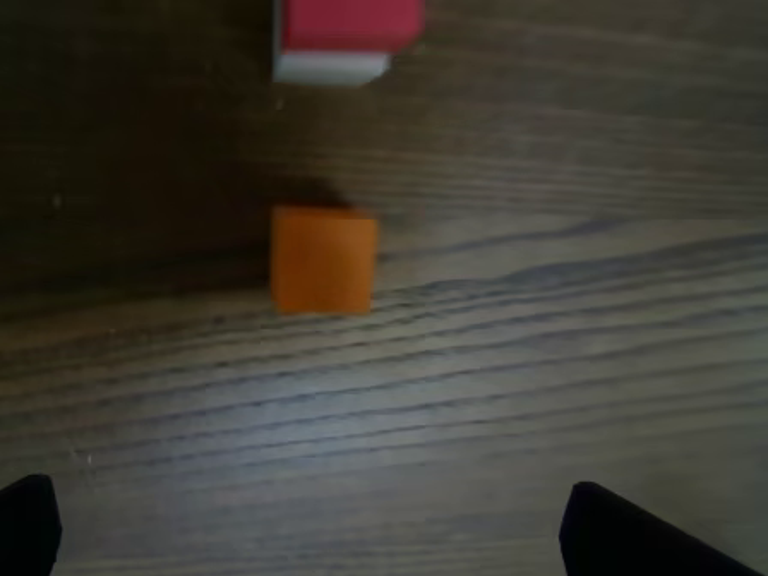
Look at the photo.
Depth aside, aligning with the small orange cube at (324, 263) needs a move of 0.1 cm right and 2.1 cm up.
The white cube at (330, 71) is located 10.6 cm from the end effector's fingertips.
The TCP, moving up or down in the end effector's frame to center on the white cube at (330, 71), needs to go 6.6 cm up.
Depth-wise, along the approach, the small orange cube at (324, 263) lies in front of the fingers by 6.5 cm.
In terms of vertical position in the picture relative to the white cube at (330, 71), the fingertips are further down.
